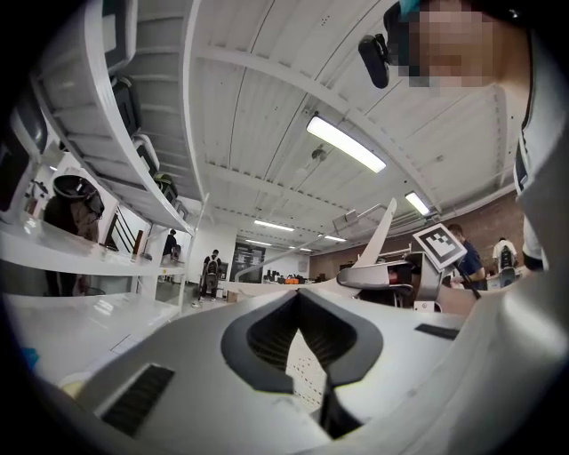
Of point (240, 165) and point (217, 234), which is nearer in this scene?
point (240, 165)

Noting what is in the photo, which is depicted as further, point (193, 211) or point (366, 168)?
point (193, 211)

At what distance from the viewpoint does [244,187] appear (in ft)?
9.226

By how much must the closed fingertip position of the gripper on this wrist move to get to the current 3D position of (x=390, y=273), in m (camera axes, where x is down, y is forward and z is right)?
(0.012, 0.042, 0.128)

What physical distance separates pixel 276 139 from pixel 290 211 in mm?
2150

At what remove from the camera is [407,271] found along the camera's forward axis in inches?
5.61

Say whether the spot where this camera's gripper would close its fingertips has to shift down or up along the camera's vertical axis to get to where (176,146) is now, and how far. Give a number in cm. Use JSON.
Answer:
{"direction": "up", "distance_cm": 62.7}

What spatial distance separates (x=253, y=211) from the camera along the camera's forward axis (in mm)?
3879

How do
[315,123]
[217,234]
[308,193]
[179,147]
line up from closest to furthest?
1. [179,147]
2. [315,123]
3. [308,193]
4. [217,234]

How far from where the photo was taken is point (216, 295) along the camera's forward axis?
3253mm

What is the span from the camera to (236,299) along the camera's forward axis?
334.7cm

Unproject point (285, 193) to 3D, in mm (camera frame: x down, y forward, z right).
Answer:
(-674, 2743, -94)

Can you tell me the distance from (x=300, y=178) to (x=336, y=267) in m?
3.188

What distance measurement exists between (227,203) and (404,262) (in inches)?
153.68

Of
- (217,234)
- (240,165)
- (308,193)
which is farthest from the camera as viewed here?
(217,234)

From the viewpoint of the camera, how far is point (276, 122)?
1.466 metres

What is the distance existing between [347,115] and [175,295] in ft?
14.147

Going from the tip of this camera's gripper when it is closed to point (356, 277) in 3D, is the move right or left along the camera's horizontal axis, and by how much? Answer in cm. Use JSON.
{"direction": "right", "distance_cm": 8.5}

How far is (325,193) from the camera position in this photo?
2.835 metres

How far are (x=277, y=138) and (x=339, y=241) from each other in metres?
3.806

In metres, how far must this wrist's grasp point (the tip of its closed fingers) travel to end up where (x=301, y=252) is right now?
4.444

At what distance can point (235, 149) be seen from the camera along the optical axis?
1.912 meters

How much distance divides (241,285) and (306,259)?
173.63 inches

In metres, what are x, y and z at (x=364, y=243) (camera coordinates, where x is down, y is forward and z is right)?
(0.598, 4.208, 2.503)

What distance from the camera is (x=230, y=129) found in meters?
1.561

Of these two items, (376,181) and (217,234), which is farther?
(217,234)

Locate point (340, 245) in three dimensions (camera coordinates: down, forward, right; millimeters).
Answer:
(702, 4460, 1754)
